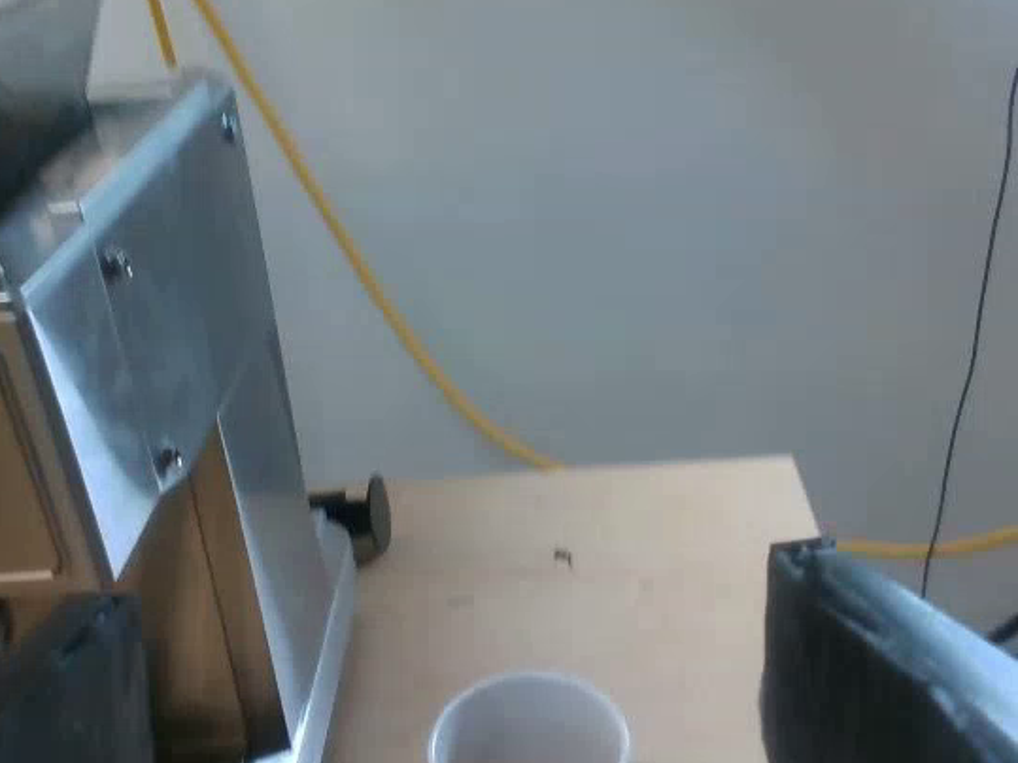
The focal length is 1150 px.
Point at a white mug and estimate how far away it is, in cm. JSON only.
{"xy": [533, 746], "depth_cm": 51.3}
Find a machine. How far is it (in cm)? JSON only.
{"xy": [50, 412], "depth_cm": 33.7}
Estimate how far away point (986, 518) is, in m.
1.301
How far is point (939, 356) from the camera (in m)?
1.235
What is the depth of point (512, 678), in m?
0.502
